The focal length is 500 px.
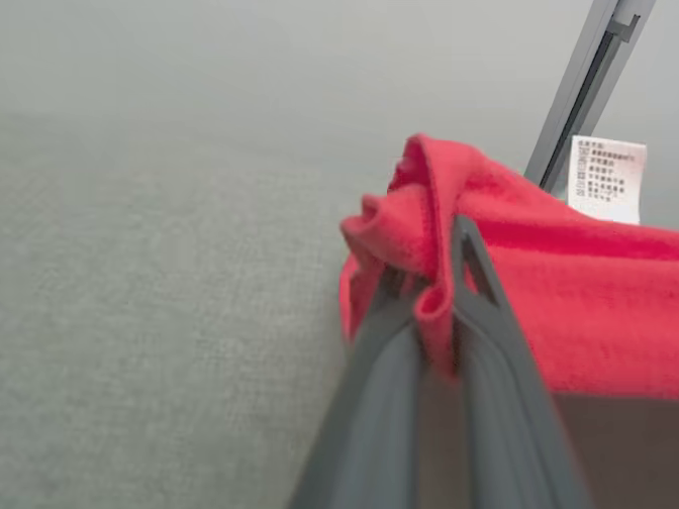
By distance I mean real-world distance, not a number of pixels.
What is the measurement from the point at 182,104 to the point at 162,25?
0.10 metres

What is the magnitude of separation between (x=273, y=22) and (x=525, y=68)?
1.011ft

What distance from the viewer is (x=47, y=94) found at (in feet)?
2.22

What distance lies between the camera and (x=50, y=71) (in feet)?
2.16

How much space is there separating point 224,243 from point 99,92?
477mm

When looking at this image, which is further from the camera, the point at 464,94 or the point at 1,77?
the point at 1,77

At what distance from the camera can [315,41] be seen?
58.5 cm

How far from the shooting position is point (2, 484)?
18.7cm

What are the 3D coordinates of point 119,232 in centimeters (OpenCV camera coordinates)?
(-11.6, -1.3, 29.6)

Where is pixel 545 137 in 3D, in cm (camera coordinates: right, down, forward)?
(27.3, -15.5, 61.7)

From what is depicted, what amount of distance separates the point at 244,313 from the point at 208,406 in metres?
0.05

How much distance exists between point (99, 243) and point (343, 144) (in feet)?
1.38

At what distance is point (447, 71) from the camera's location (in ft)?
1.91

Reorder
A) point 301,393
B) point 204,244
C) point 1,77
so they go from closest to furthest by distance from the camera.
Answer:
point 301,393
point 204,244
point 1,77

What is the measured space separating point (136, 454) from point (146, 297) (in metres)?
0.08

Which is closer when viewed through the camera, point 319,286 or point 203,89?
point 319,286

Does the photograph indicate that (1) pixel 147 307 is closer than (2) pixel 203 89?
Yes

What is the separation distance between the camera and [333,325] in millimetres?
256

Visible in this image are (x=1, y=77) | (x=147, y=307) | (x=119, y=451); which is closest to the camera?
(x=119, y=451)

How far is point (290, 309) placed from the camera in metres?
0.26

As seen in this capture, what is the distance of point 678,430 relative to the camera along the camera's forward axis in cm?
22.1

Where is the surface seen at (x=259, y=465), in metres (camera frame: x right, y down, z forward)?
(-0.027, 0.076, 0.198)

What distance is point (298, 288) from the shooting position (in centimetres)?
27.3
